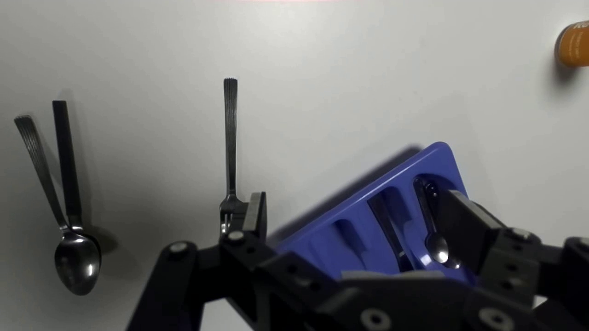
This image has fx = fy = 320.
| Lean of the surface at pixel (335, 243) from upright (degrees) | 88 |
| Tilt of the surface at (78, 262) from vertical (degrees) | 69 |
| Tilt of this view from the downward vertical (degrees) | 21 |
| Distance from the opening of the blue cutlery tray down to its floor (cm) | 4.4 |
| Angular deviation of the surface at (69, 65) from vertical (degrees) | 90 |
